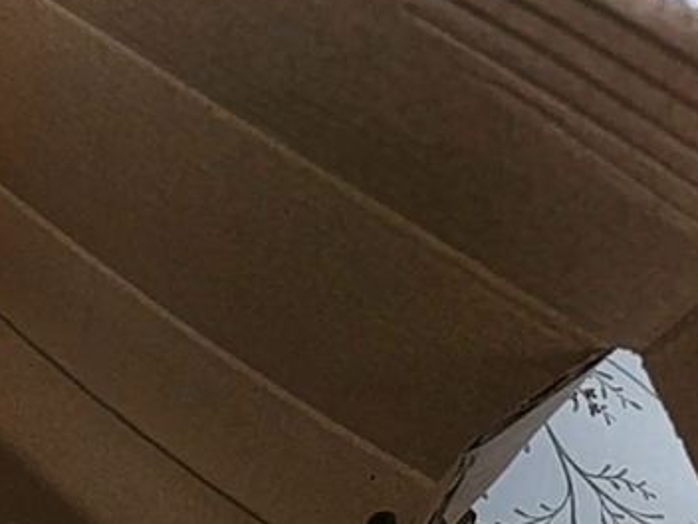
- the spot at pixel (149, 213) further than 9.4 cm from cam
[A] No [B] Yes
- [B] Yes
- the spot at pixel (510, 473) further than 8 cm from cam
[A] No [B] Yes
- [B] Yes
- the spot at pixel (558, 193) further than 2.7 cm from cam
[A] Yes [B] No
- [A] Yes
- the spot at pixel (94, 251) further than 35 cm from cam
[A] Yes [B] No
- [B] No
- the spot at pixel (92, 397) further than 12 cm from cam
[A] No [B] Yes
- [B] Yes
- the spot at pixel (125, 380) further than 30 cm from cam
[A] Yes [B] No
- [B] No
